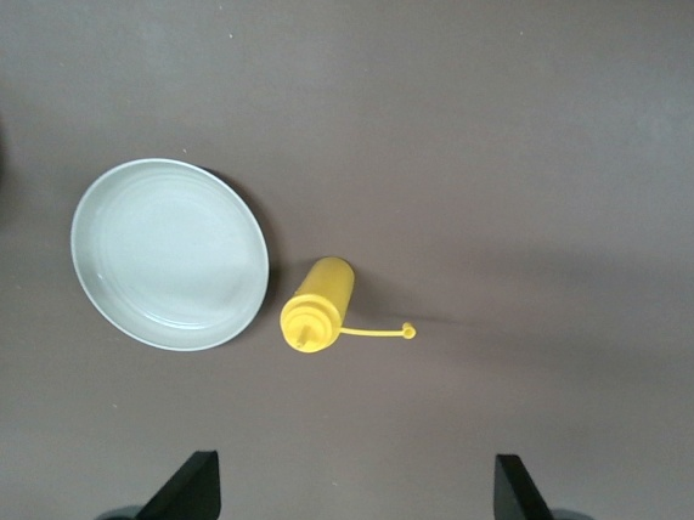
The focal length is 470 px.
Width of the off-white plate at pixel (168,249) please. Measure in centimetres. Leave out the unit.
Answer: 19.9
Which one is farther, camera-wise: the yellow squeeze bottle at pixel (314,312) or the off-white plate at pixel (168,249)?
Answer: off-white plate
